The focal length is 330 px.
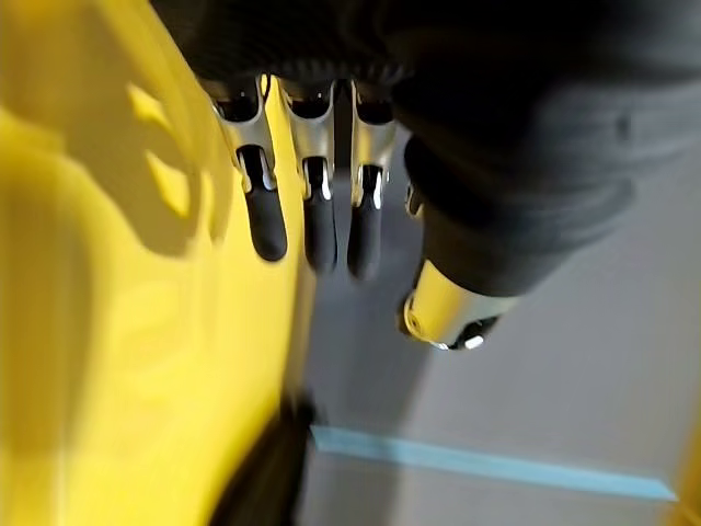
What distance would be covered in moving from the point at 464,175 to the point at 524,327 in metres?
0.70

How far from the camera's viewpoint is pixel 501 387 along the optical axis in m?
0.69

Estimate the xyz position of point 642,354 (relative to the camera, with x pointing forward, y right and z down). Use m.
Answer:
(0.668, 0.575, 0.166)

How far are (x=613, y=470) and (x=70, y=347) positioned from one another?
974mm

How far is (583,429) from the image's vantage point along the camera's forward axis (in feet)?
2.29

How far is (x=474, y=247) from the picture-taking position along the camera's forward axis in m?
0.07

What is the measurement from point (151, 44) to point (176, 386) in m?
0.13

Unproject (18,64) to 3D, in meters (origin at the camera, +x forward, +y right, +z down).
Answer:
(0.070, -0.073, -0.045)

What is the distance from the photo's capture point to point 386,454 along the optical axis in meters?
0.71

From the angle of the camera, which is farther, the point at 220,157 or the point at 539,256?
the point at 220,157

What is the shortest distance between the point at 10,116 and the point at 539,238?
0.11 meters

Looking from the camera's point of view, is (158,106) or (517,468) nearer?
(158,106)

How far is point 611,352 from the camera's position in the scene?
670mm

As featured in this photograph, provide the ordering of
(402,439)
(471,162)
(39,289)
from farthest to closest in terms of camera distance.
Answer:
(402,439) > (39,289) > (471,162)

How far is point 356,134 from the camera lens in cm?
11.9

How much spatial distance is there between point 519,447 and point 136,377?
80.0 cm

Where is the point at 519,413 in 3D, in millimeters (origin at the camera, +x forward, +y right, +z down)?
(696, 339, 297)

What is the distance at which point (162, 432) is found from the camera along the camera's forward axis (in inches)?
5.39

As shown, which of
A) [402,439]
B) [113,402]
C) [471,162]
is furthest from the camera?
[402,439]

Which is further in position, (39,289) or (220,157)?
(220,157)

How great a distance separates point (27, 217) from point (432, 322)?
107 mm

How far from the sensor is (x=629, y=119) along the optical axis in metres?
0.04

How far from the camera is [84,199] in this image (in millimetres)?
91
